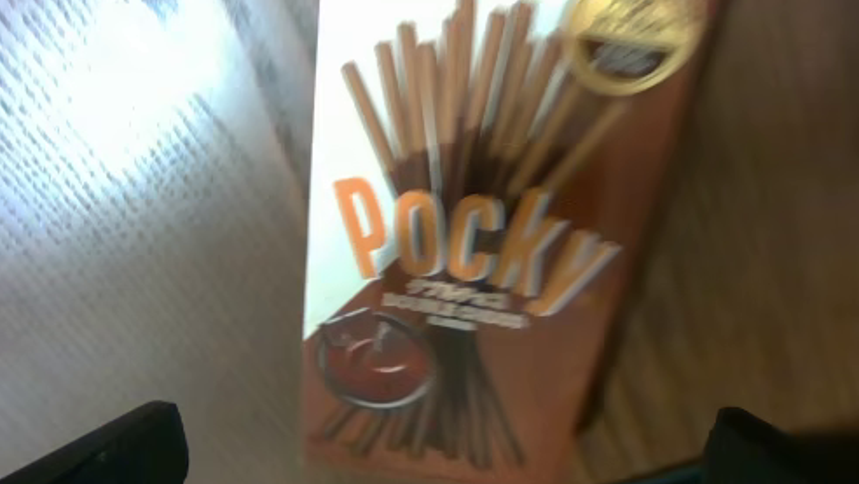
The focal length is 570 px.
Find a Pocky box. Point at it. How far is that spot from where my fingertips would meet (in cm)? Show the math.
Where the fingertips would meet: at (434, 435), depth ≈ 9.5 cm
Pocky box: at (515, 32), depth ≈ 11.2 cm
Forward = object depth − fingertip depth = 11.2 − 9.5 = 1.7 cm
Right of the fingertips ≈ 1.6 cm
Down from the fingertips ≈ -7.4 cm
Straight-line distance = √(forward² + right² + down²) = √(1.7² + 1.6² + (-7.4)²) = 7.8 cm
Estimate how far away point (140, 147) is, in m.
0.152
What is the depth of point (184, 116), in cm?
14.8
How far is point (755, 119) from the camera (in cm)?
14.1
